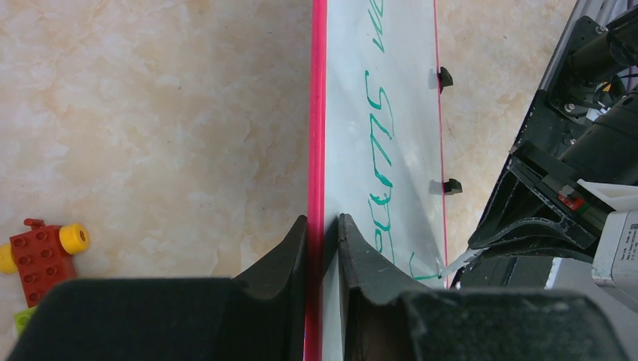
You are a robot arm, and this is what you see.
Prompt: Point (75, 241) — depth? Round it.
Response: around 29 centimetres

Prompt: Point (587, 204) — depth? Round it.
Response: around 18 centimetres

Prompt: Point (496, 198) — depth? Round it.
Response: around 28 centimetres

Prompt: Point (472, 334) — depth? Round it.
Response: around 3 centimetres

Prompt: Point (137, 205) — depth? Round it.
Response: around 33 centimetres

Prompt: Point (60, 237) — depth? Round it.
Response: around 29 centimetres

